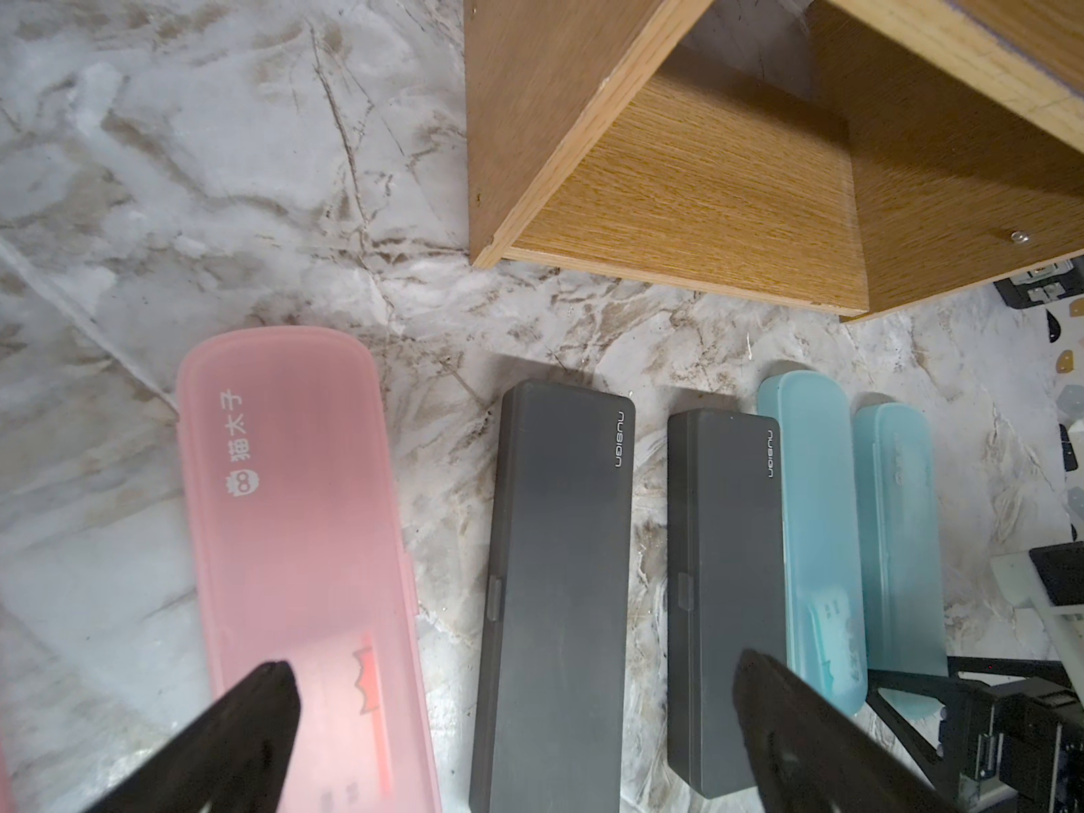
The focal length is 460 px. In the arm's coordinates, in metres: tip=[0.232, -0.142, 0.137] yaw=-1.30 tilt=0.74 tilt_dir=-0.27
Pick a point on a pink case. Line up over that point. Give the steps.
Pink case: at (301, 557)
Going straight down, the gripper lands at: (406, 585)
Offset right in the picture ~ -0.041 m
Offset up in the picture ~ 0.013 m
Picture right, in the arm's axes = (cos(yaw), sin(yaw)) = (cos(-1.30), sin(-1.30)) = (0.267, -0.964)
Picture up, in the arm's axes = (-sin(yaw), cos(yaw)) = (0.964, 0.267)
Move = offset right * picture right + offset up * picture up = -0.041 * (0.267, -0.964) + 0.013 * (0.964, 0.267) = (0.002, 0.043) m
Target = tip + move = (0.232, -0.142) + (0.002, 0.043) = (0.234, -0.099) m
Length of the move = sqrt(0.002**2 + 0.043**2) = 0.043 m
Lined up already (within 0.02 m)? 0.043 >= 0.02, so no
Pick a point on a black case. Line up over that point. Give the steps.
Black case: at (549, 718)
Going straight down, the gripper lands at: (406, 585)
Offset right in the picture ~ 0.064 m
Offset up in the picture ~ -0.057 m
Picture right, in the arm's axes = (cos(yaw), sin(yaw)) = (cos(-1.30), sin(-1.30)) = (0.267, -0.964)
Picture up, in the arm's axes = (-sin(yaw), cos(yaw)) = (0.964, 0.267)
Move = offset right * picture right + offset up * picture up = 0.064 * (0.267, -0.964) + (-0.057) * (0.964, 0.267) = (-0.038, -0.077) m
Target = tip + move = (0.232, -0.142) + (-0.038, -0.077) = (0.194, -0.219) m
Length of the move = sqrt((-0.038)**2 + (-0.077)**2) = 0.086 m
Lined up already (within 0.02 m)? 0.086 >= 0.02, so no
